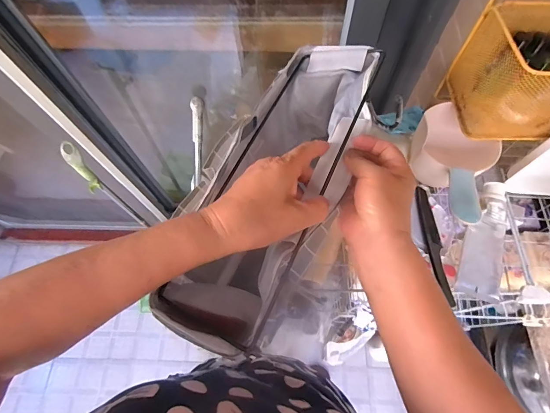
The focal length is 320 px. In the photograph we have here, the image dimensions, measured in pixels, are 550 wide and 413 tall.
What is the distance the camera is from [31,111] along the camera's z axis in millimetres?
1163

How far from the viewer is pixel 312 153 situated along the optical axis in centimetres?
32.2

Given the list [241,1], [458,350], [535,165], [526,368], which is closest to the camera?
[458,350]

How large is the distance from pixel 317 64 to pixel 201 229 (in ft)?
0.990

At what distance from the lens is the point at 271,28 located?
1.298 m

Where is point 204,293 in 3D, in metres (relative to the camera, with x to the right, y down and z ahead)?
(-0.079, 0.097, 0.367)

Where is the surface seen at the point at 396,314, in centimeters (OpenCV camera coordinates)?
(10.2, 9.1, 27.5)

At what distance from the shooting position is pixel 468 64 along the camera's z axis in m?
0.424

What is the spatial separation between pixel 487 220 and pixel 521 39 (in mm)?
242

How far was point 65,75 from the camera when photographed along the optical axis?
0.758 meters

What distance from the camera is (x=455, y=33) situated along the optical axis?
0.467m

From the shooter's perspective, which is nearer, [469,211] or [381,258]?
[381,258]

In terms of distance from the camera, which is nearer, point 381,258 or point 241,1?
point 381,258

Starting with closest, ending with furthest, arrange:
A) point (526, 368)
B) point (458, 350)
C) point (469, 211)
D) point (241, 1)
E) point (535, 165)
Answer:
point (458, 350), point (469, 211), point (535, 165), point (526, 368), point (241, 1)

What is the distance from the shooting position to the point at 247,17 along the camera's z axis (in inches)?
48.73

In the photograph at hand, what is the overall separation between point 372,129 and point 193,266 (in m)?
0.360

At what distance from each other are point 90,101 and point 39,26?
1.113 metres

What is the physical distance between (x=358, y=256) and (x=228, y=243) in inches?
4.71

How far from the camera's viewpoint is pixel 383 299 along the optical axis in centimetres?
28.2

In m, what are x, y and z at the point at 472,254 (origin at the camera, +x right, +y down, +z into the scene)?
(0.282, 0.068, 0.463)

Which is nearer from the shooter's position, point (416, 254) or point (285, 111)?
point (416, 254)

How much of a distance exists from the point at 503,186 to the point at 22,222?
74.89 inches

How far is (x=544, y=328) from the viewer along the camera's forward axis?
711 mm
